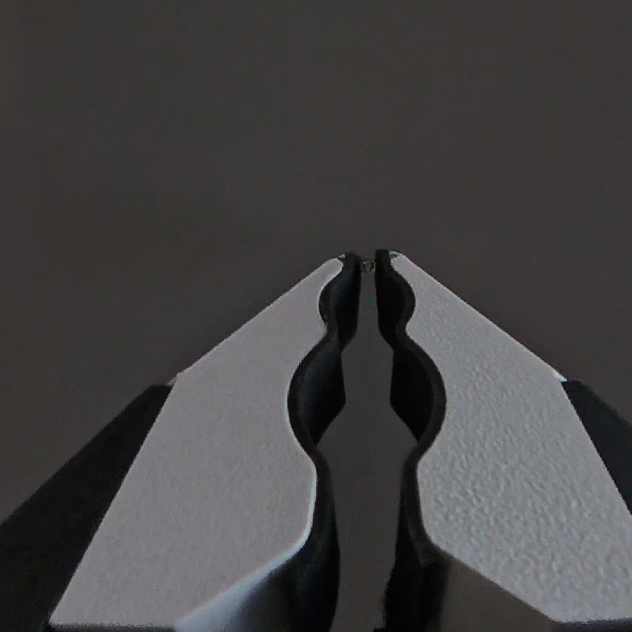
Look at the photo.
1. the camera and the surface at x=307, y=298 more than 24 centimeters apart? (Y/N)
N.
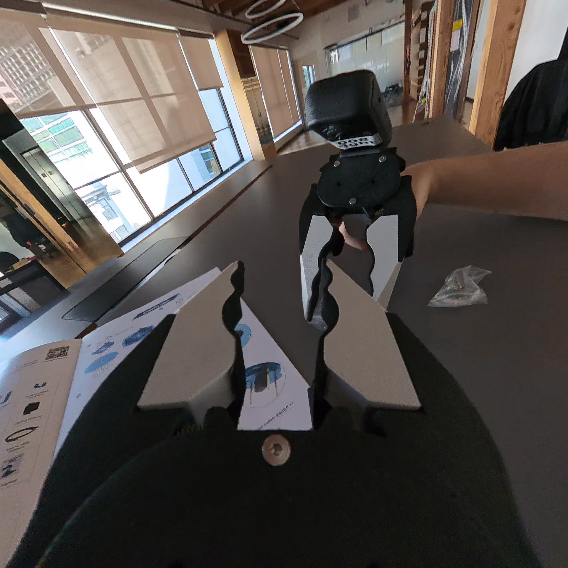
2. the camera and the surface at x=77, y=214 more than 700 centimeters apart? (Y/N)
N.
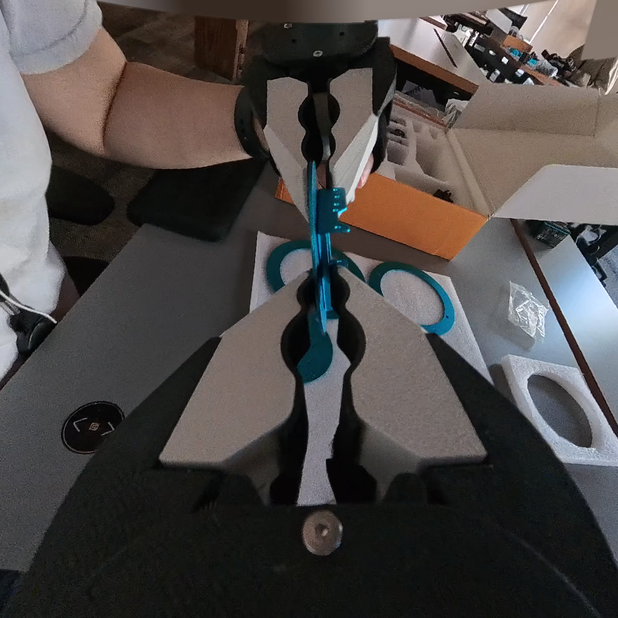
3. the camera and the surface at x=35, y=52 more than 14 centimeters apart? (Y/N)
Y.
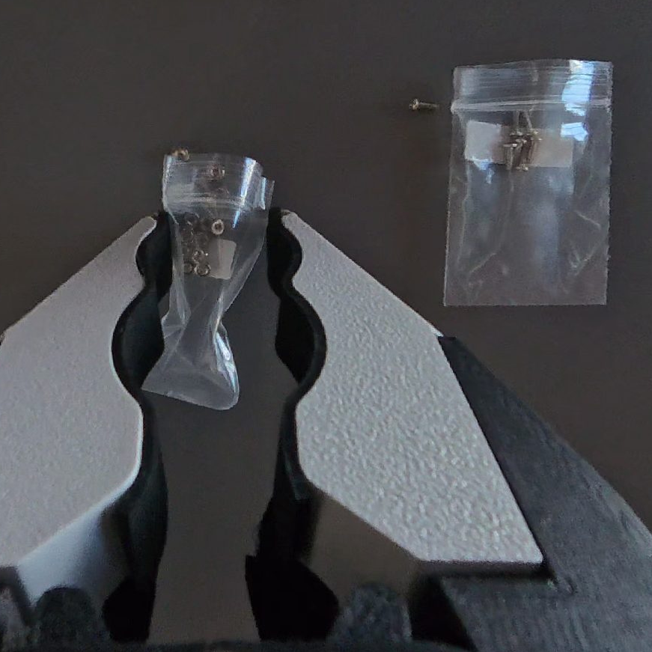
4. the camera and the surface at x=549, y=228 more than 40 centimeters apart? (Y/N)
N.
